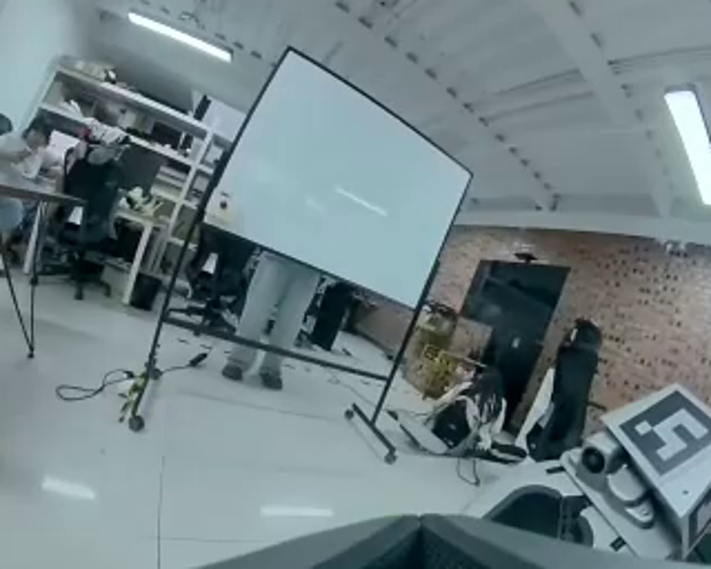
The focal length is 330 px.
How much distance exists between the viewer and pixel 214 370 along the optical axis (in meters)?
2.85

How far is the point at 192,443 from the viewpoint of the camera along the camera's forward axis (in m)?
1.70

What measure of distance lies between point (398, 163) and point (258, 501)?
2220mm

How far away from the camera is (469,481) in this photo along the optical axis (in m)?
2.31

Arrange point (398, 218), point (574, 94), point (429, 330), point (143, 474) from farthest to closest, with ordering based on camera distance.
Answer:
1. point (429, 330)
2. point (574, 94)
3. point (398, 218)
4. point (143, 474)

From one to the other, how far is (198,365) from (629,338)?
4.83 m

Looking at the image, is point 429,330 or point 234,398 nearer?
point 234,398

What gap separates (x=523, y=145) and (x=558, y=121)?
34.12 inches

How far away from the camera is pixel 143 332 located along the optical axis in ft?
10.11

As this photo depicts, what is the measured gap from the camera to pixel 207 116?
7.22m

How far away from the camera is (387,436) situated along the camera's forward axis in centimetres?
275.4

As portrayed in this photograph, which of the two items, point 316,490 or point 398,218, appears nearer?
point 316,490

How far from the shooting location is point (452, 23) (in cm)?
299.7

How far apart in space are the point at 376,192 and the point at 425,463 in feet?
7.00

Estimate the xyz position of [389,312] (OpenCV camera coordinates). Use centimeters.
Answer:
(81.3, 65.4, 797.0)

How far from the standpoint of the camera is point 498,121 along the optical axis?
4195 mm

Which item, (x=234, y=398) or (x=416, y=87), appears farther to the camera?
(x=416, y=87)

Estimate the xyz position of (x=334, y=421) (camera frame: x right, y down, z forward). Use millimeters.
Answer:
(-209, 1158, 2731)

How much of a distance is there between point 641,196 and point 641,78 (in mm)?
2213

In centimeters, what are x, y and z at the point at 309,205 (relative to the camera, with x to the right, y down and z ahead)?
(-28.7, -49.1, 211.6)

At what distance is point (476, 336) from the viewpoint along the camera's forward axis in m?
5.51

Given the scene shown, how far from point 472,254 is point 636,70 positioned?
4411 mm

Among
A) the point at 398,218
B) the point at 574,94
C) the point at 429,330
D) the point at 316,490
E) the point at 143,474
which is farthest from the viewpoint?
the point at 429,330
